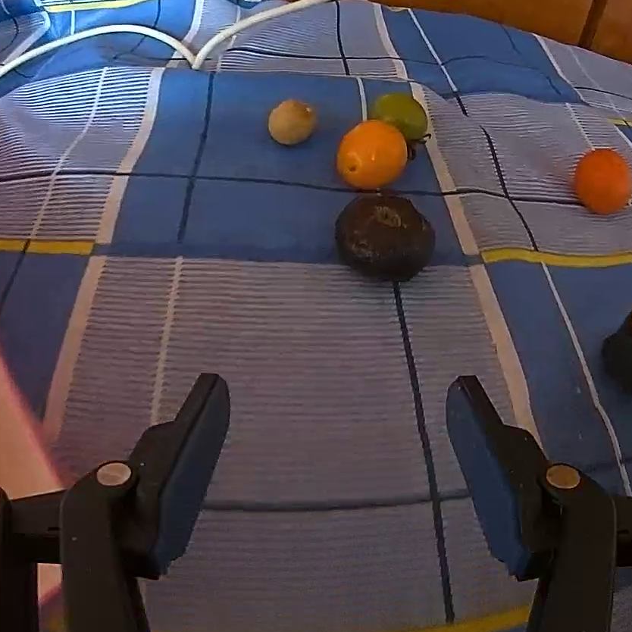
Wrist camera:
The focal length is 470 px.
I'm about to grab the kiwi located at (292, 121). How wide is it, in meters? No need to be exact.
0.03
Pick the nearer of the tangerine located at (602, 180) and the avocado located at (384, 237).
avocado
